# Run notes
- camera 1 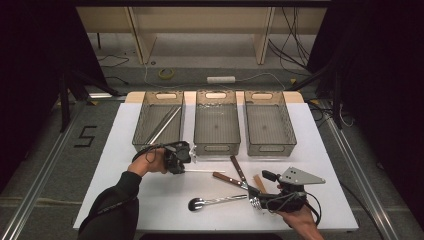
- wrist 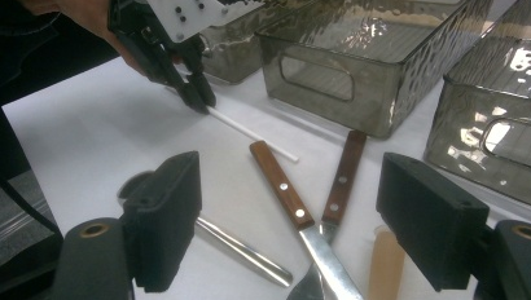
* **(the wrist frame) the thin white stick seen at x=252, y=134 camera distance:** 0.29 metres.
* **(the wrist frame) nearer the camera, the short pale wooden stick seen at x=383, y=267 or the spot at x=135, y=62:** The short pale wooden stick seen at x=383, y=267.
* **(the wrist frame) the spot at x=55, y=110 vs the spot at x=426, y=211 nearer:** The spot at x=426, y=211.
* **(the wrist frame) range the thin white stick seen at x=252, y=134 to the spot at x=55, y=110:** 0.31 metres.
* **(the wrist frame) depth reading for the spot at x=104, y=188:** 0.27 metres.
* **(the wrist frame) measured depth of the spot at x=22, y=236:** 1.06 metres.
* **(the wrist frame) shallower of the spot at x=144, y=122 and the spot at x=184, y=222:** The spot at x=184, y=222.
